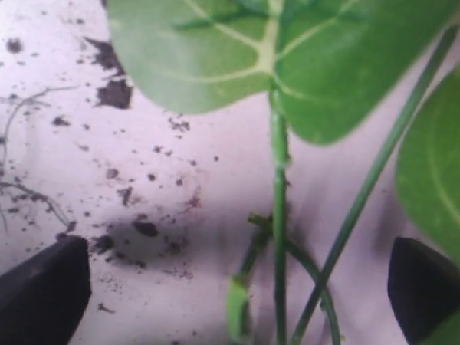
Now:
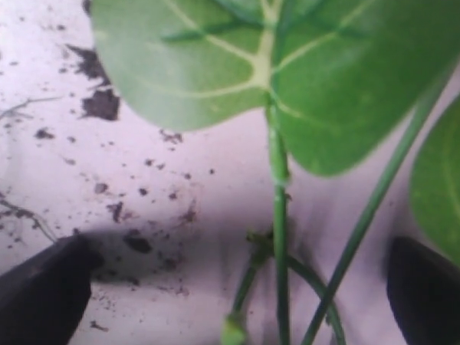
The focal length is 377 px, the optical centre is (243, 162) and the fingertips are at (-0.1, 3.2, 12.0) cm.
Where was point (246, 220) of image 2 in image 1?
[248, 206]
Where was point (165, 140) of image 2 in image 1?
[173, 128]
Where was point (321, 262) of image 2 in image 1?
[316, 248]
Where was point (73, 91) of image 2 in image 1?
[89, 81]
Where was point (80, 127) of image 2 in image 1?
[94, 115]
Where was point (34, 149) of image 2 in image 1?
[51, 135]
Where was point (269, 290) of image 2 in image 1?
[267, 274]
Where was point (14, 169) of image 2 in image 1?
[32, 154]
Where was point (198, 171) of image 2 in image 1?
[203, 158]
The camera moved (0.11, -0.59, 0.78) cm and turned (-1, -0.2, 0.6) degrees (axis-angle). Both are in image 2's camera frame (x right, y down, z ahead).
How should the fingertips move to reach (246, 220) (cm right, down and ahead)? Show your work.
In image 1: (248, 206)
Lens distortion: small
Without the rotation = (248, 206) rotated by (1, 0.2, -0.6) degrees = (250, 199)
Disparity in y = 199 - 220 = -21 px
Pixels from centre = 199 - 162 = 37 px
Depth = (focal length · move down - pixels from centre · move ahead) / disparity = (377 · (-0.59) - 37 · 0.78) / (-21) = (-222.43 - 28.86) / (-21) = -251.29 / (-21) = 12.0 cm
Right of the camera = (x - centre x) · depth / focal length = (246 - 243) · 12.0 / 377 = 0.1 cm
Down from the camera = (y - centre y) · depth / focal length = (220 - 162) · 12.0 / 377 = 1.8 cm
Offset = (right, down, depth) - fingertips = (0.1, 1.8, 12.0) - (-0.1, 3.2, 12.0) = (0.2, -1.4, 0.0) cm
Would the fingertips close on that exact spot? maybe
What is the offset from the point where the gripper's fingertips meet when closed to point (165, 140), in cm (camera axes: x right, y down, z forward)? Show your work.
In image 1: (173, 128)
Lens distortion: small
Without the rotation = (173, 128) rotated by (1, 0.2, -0.6) degrees = (174, 122)
Disparity in y = 122 - 140 = -18 px
Pixels from centre = 122 - 162 = -40 px
Depth = (focal length · move down - pixels from centre · move ahead) / disparity = (377 · (-0.59) - (-40) · 0.78) / (-18) = (-222.43 - (-31.2)) / (-18) = -191.23 / (-18) = 10.6 cm
Right of the camera = (x - centre x) · depth / focal length = (165 - 243) · 10.6 / 377 = -2.2 cm
Down from the camera = (y - centre y) · depth / focal length = (140 - 162) · 10.6 / 377 = -0.6 cm
Offset = (right, down, depth) - fingertips = (-2.2, -0.6, 10.6) - (-0.1, 3.2, 12.0) = (-2.1, -3.8, -1.4) cm
Would the fingertips close on that exact spot? no
